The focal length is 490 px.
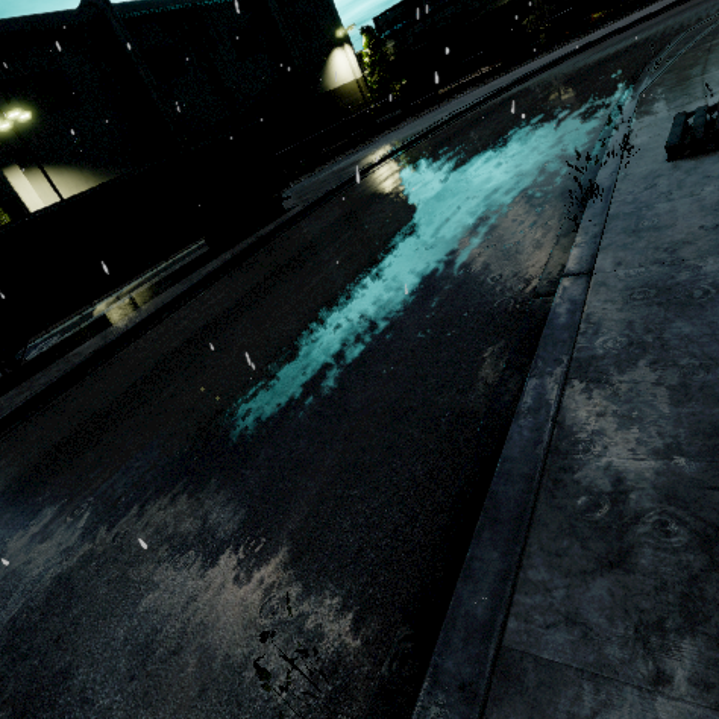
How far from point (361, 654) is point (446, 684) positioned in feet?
2.61

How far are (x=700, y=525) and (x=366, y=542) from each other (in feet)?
7.33

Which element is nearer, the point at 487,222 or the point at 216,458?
the point at 216,458

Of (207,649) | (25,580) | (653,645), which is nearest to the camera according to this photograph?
(653,645)

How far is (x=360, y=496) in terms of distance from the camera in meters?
4.41

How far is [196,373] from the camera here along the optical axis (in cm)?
877

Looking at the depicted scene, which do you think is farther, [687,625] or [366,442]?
[366,442]

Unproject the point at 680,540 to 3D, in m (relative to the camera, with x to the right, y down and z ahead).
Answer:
(1.72, 0.96, 2.72)

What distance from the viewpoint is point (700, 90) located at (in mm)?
9729

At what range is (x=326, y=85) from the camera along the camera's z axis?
50946 millimetres

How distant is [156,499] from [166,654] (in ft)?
7.16

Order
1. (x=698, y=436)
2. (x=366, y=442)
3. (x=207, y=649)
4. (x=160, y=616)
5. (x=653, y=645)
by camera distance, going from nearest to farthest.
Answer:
(x=653, y=645)
(x=698, y=436)
(x=207, y=649)
(x=160, y=616)
(x=366, y=442)

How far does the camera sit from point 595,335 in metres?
4.47

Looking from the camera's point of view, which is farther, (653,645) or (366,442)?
(366,442)

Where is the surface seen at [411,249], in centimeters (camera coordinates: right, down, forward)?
(104, -224, 965)

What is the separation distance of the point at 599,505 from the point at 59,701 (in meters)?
4.25

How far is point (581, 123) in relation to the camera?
12673 mm

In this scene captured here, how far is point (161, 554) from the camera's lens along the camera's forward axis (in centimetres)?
490

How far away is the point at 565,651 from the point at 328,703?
1.45m

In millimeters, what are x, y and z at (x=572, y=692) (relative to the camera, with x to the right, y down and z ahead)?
(975, 1517, 2378)

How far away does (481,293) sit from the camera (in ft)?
22.1

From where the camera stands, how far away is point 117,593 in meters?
4.69

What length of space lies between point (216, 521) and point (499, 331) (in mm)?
3721
